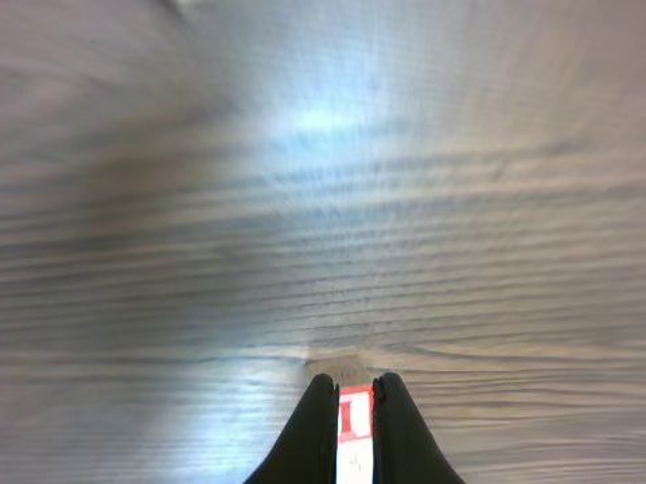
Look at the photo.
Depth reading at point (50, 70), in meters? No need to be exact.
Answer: 0.18 m
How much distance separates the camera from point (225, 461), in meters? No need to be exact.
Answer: 0.24 m
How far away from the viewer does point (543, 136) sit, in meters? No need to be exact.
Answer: 0.23 m
